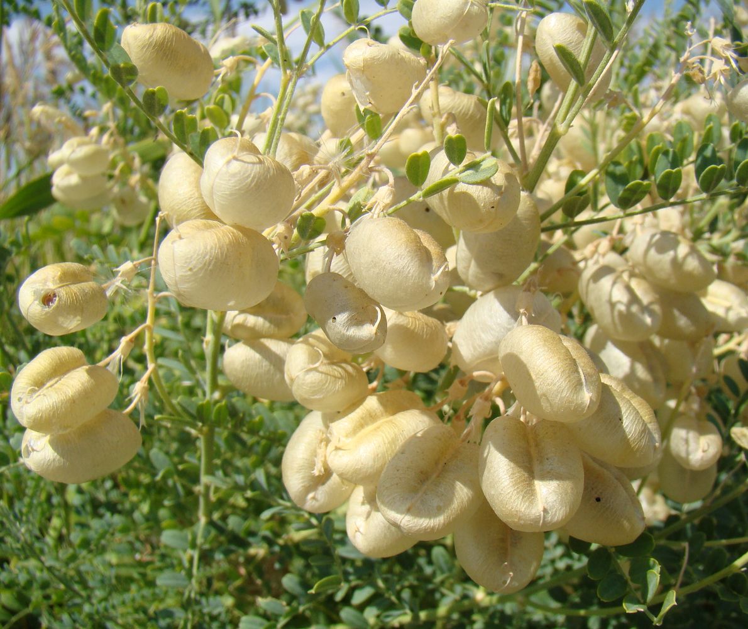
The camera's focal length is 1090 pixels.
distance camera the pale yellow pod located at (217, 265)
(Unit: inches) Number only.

8.0

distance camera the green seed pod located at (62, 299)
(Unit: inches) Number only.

8.7

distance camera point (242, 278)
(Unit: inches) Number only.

8.2

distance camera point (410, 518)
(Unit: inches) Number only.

8.4

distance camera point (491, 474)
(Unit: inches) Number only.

8.2

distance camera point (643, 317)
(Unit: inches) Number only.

10.3

